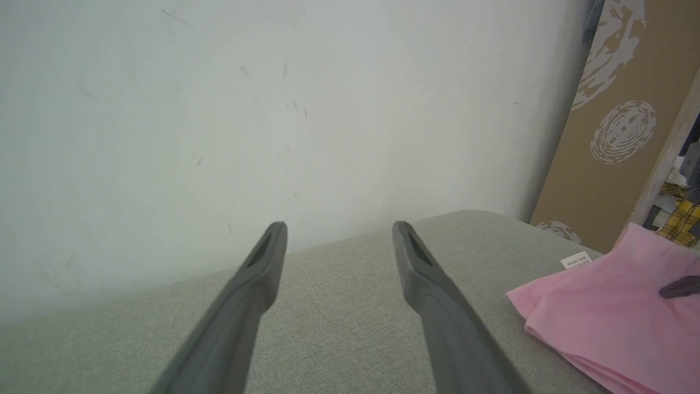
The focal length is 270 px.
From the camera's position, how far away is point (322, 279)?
340mm

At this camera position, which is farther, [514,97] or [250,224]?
[514,97]

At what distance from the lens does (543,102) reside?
0.804 m

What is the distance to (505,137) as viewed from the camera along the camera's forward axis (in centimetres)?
77.9

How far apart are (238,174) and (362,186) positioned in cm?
25.9

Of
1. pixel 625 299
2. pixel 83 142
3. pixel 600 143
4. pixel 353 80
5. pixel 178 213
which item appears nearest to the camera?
pixel 625 299

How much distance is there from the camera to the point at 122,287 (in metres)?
0.436

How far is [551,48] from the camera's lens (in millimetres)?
728

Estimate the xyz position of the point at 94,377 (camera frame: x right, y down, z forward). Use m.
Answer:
(-0.207, 0.137, 0.205)

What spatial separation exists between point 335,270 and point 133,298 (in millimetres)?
242

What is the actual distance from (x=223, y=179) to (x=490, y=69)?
662 millimetres

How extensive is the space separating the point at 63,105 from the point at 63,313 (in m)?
0.257

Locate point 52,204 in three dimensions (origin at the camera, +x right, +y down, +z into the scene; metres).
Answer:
(-0.413, -0.007, 0.353)

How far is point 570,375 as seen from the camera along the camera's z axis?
0.226 metres

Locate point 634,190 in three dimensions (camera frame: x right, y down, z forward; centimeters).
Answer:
(79.3, -5.3, 70.7)

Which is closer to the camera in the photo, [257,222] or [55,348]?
[55,348]

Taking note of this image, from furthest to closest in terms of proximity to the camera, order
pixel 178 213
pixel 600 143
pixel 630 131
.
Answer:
1. pixel 600 143
2. pixel 630 131
3. pixel 178 213

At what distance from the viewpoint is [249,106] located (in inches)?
16.88

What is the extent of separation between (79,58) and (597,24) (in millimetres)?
1211

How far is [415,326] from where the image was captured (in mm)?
268

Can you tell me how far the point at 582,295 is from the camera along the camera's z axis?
0.244m

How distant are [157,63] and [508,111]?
811 millimetres

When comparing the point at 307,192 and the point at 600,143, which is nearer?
the point at 307,192
